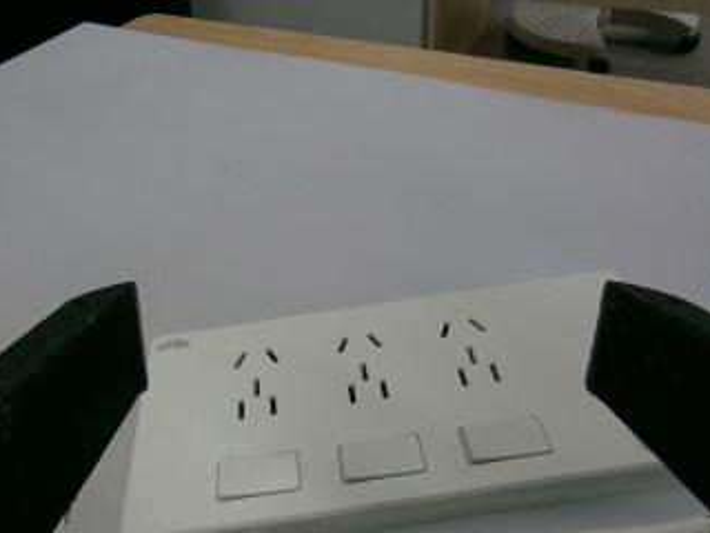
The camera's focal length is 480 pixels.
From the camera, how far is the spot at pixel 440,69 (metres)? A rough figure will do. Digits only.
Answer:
0.46
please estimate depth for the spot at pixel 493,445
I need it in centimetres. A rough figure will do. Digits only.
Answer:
17
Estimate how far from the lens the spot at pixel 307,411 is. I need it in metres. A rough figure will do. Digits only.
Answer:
0.18
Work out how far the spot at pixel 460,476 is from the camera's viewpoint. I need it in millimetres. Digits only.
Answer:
165
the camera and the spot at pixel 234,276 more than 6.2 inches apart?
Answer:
yes
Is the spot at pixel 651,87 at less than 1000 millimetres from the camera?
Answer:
yes
